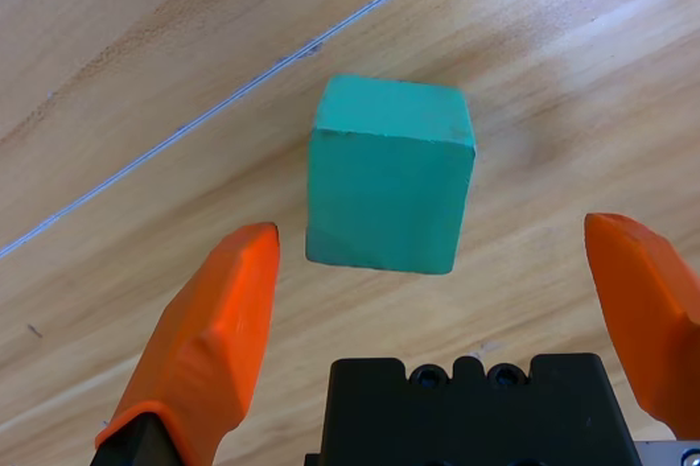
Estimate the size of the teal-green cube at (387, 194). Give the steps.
True size ≈ 5.4 cm
Edge pixels: (380, 268), (399, 82)
Size in pixels = √((399 − 380)² + (268 − 82)²) = 187 px
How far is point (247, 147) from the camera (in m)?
0.169
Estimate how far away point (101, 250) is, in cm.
19.3
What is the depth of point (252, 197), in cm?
17.9
